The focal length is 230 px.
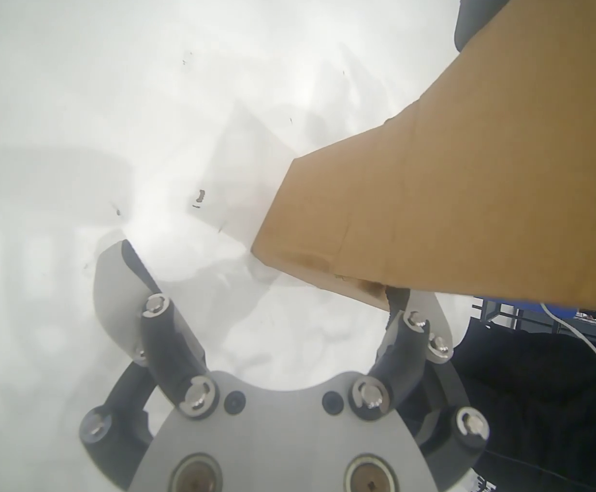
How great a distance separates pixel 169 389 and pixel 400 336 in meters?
0.07

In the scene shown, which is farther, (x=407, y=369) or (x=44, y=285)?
(x=44, y=285)

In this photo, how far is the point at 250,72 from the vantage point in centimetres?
14.8

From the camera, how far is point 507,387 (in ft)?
1.75

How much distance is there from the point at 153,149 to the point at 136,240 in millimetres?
51

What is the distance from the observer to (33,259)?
0.10 meters

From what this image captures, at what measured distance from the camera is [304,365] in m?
0.20

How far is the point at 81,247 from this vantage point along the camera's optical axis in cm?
10.6

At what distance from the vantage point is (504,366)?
57.1 cm

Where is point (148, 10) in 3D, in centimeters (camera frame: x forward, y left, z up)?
(10.9, 8.1, 12.8)

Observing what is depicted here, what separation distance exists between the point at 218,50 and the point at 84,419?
18.7cm

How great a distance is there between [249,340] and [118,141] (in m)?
0.15

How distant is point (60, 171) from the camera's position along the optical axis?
0.10 m

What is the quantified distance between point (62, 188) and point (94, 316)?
0.216ft

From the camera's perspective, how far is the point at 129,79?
0.359 feet

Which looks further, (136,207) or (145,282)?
(136,207)

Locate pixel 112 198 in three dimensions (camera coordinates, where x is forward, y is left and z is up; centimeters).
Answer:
(11.2, 9.6, 2.4)

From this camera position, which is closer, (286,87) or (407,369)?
(407,369)

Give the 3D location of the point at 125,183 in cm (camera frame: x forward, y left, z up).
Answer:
(11.5, 9.1, 3.3)

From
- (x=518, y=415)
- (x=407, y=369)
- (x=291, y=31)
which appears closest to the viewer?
(x=407, y=369)

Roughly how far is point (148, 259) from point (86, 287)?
32 mm

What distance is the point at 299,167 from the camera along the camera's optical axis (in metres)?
0.16

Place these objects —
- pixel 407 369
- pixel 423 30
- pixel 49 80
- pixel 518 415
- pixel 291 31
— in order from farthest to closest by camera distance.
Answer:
pixel 518 415 → pixel 423 30 → pixel 291 31 → pixel 49 80 → pixel 407 369
